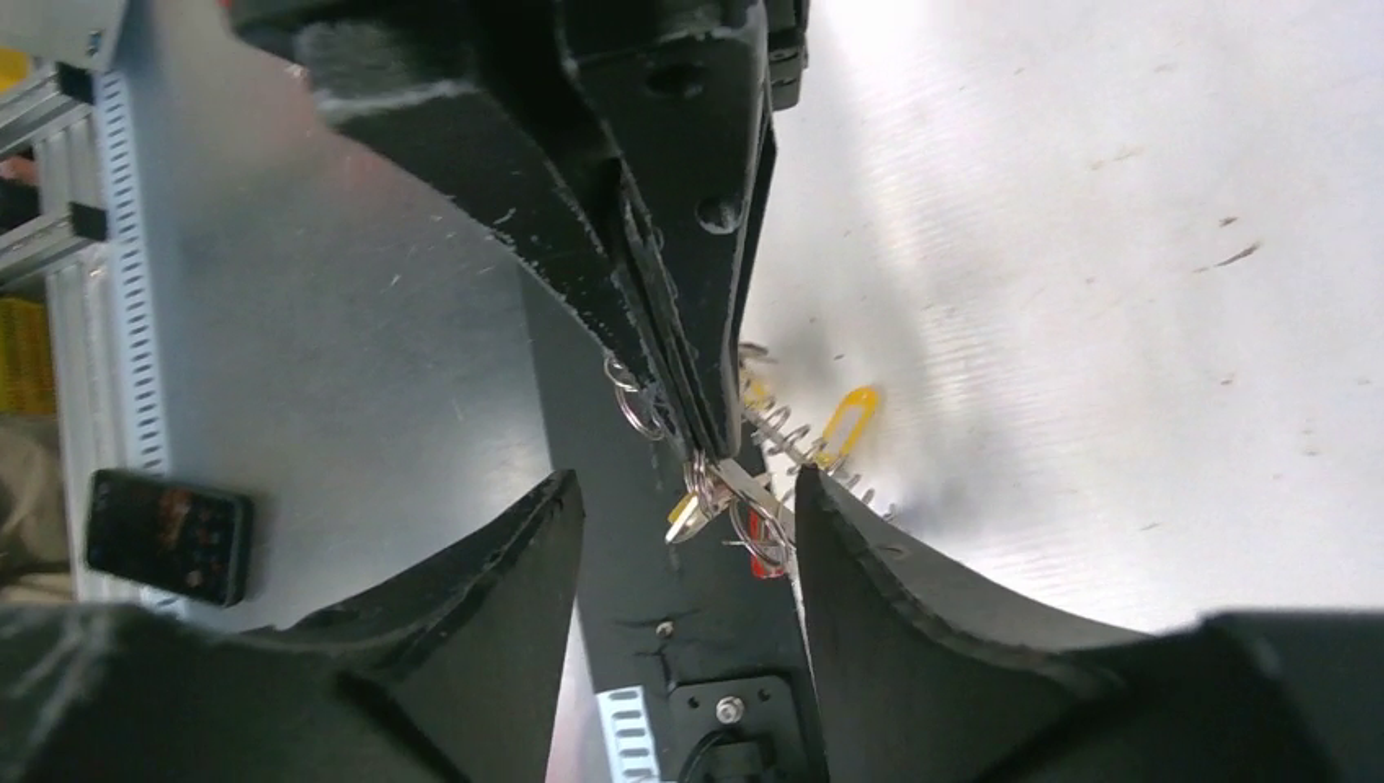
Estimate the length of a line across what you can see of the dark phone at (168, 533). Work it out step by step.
Physical span ≈ 7.8 cm
Edge pixels: (157, 587), (179, 483)
Span in the image = √((179 - 157)² + (587 - 483)²) = 106 px
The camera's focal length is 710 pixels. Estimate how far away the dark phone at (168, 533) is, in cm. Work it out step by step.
Depth = focal length · physical span / span in the image = 710 · 7.8 / 106 = 52.2 cm
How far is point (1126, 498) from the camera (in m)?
0.32
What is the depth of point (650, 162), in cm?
9.7
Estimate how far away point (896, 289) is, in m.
0.36
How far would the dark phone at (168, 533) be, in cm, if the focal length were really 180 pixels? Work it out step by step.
Depth = focal length · physical span / span in the image = 180 · 7.8 / 106 = 13.2 cm
